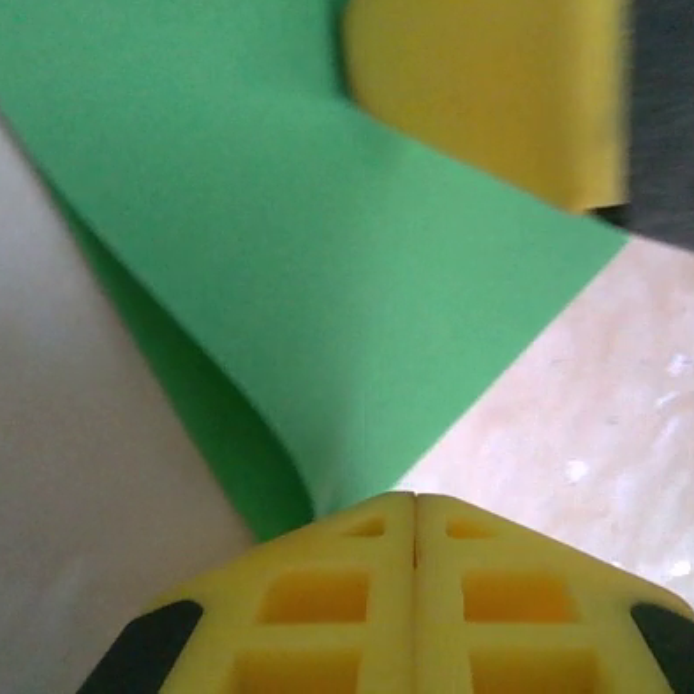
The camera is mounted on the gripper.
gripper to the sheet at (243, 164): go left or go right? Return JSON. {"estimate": "left"}
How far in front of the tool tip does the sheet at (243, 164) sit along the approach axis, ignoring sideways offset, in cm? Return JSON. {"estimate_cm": 1.3}
